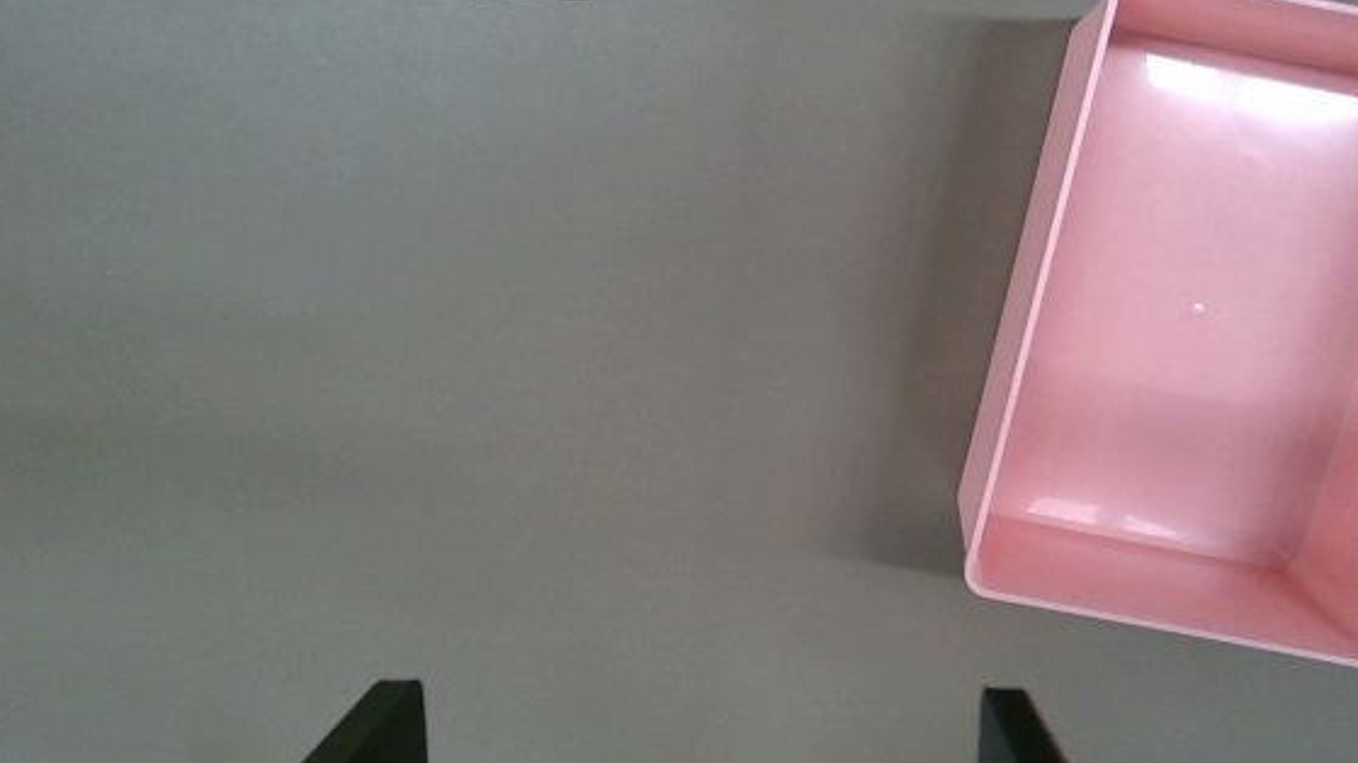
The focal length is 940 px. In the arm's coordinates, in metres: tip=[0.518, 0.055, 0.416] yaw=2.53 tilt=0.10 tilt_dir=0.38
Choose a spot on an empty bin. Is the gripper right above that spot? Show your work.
Empty bin: pixel (1023, 336)
Where the gripper would land: (787, 323)
Gap right in the image ≈ 0.123 m
Gap up in the image ≈ 0.008 m
Image right, in the arm's axes = (cos(yaw), sin(yaw)) = (cos(2.53), sin(2.53)) = (-0.819, 0.574)
Image up, in the arm's axes = (-sin(yaw), cos(yaw)) = (-0.574, -0.819)
Move = gap right × image right + gap up × image up = 0.123 × (-0.819, 0.574) + 0.008 × (-0.574, -0.819) = (-0.105, 0.064) m
Target = tip + move = (0.518, 0.055) + (-0.105, 0.064) = (0.413, 0.119) m
Length of the move = √((-0.105)² + 0.064²) = 0.123 m
Lined up (within 0.02 m)? 0.123 ≥ 0.02, so no
